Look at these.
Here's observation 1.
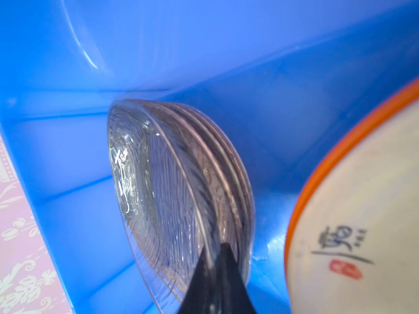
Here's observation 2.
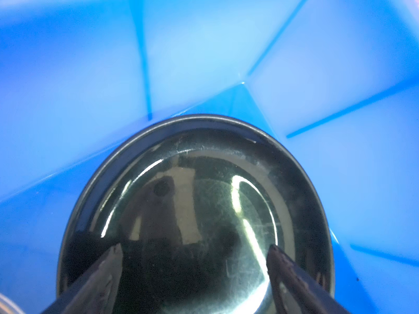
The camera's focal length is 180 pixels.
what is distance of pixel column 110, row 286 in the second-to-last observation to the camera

18.1cm.

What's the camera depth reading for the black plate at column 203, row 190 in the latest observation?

10.9cm.

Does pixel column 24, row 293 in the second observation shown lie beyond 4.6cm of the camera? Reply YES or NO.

YES.

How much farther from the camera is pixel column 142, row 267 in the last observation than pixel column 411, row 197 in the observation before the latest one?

4.9cm.

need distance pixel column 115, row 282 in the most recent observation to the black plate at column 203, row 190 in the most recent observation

6.3cm.

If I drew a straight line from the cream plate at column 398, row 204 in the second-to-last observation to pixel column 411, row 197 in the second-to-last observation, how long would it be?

0.3cm.

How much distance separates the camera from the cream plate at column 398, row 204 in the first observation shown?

4.5cm.

